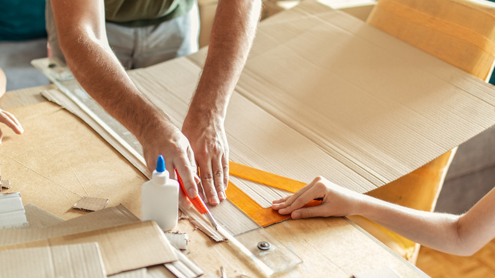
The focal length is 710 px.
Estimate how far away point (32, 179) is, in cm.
143.1
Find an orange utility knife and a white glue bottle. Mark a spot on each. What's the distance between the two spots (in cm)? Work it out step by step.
Orange utility knife: at (197, 202), depth ≈ 136.7 cm
White glue bottle: at (160, 198), depth ≈ 126.2 cm
Offset across the image ≈ 6.1 cm
Depth offset = 136.7 − 126.2 = 10.5 cm
Distance = √(offset across the image² + depth offset²) = √(6.1² + 10.5²) = 12.1 cm
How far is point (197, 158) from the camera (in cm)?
149.3
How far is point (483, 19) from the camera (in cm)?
179.4
